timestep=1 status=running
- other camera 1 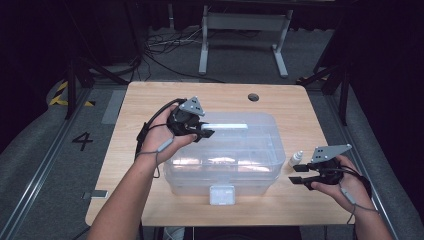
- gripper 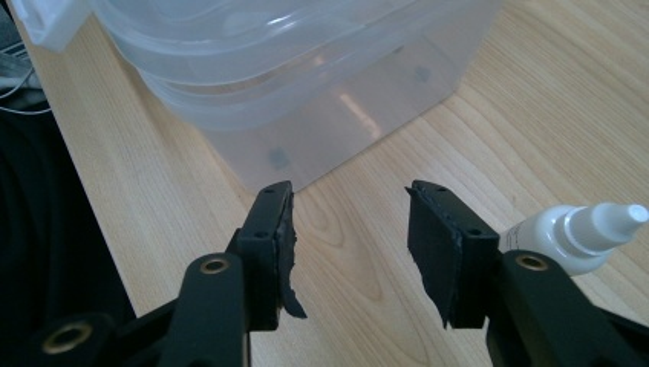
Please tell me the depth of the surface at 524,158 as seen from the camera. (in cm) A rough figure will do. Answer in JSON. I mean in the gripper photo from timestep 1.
{"estimate_cm": 21}
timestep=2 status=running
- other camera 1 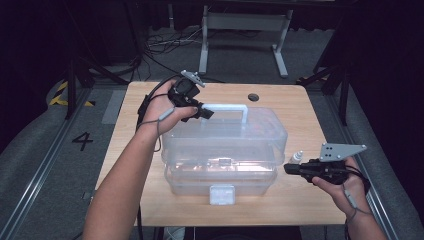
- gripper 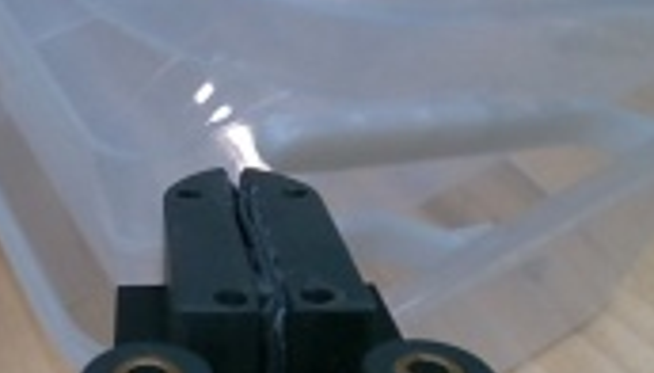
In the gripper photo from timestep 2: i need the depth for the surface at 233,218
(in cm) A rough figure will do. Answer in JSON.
{"estimate_cm": 10}
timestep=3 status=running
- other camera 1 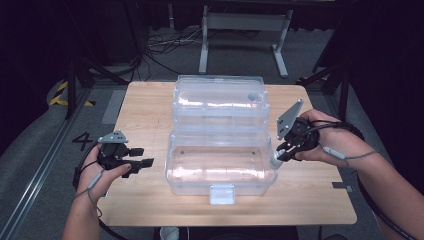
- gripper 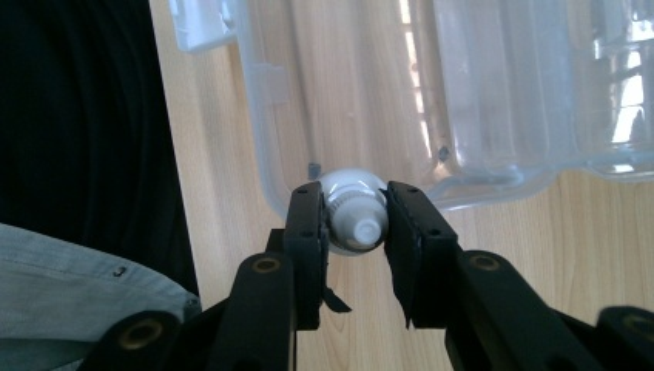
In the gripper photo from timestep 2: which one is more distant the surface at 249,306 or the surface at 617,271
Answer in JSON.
{"estimate": "surface at 617,271"}
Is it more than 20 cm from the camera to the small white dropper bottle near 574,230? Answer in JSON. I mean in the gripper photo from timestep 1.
{"estimate": false}
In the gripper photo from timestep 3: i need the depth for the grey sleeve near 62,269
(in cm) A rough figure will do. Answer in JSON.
{"estimate_cm": 26}
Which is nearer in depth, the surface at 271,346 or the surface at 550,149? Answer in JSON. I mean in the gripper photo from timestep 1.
{"estimate": "surface at 271,346"}
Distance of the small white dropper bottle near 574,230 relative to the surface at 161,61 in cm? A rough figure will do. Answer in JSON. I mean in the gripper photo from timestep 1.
{"estimate_cm": 16}
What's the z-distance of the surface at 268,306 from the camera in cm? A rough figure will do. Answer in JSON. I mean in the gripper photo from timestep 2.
{"estimate_cm": 8}
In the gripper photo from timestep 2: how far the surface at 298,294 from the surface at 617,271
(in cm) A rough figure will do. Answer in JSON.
{"estimate_cm": 20}
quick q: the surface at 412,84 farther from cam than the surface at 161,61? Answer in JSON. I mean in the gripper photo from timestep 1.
{"estimate": true}
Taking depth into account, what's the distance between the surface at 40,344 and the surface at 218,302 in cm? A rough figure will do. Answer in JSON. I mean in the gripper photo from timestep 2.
{"estimate_cm": 20}
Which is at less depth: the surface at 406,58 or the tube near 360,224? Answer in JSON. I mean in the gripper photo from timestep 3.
{"estimate": "tube near 360,224"}
